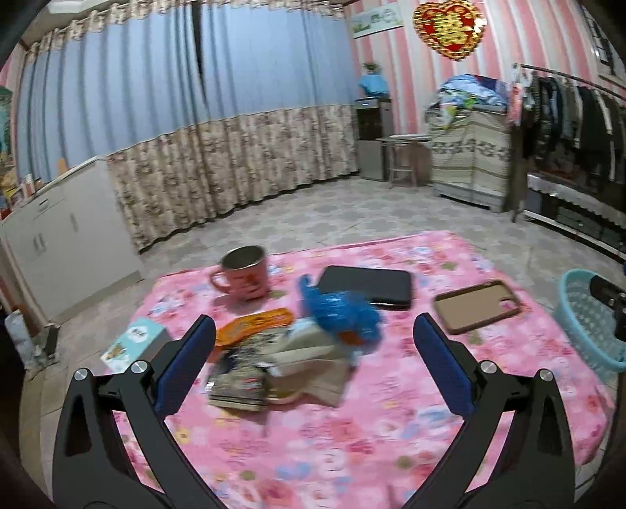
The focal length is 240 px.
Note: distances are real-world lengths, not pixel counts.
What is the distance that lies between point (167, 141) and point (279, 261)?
195.3cm

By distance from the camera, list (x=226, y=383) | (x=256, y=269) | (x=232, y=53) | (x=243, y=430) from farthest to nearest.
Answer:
(x=232, y=53) > (x=256, y=269) > (x=226, y=383) > (x=243, y=430)

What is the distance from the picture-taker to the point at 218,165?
205.3 centimetres

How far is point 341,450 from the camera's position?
165 mm

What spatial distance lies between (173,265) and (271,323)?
61.20 inches

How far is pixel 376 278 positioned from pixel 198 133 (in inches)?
83.71

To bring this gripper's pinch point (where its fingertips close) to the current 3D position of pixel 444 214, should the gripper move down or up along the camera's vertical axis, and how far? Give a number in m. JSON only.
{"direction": "up", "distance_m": 0.308}

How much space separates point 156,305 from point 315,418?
0.370 metres

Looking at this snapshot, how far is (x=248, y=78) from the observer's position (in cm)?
190.4

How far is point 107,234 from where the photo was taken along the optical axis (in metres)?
1.207

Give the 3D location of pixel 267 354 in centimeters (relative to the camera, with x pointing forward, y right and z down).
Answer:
(22.1, -4.5, 10.5)

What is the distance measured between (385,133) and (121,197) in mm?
2789

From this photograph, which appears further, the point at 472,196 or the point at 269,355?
the point at 472,196

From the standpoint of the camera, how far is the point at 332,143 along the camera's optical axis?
8.937ft

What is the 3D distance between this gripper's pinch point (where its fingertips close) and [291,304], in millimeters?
243

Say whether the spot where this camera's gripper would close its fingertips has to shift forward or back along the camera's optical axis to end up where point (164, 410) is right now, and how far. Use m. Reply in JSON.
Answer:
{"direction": "back", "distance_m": 0.077}

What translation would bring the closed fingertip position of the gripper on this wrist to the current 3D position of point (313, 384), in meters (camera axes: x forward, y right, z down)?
(0.089, 0.001, 0.104)

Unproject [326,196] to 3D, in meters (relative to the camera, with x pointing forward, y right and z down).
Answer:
(2.410, 0.133, -0.532)

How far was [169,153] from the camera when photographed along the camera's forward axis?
5.711 feet

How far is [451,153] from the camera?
176.5 cm

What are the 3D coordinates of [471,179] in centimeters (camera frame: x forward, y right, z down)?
(171.0, 137.0, -59.8)

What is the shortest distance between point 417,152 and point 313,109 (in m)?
1.250

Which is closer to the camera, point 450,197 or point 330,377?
point 330,377

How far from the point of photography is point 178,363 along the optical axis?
7.1 centimetres

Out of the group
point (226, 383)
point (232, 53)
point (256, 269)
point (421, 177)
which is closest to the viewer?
point (226, 383)

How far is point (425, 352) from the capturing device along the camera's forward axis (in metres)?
0.091

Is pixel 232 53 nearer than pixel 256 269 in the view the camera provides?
No
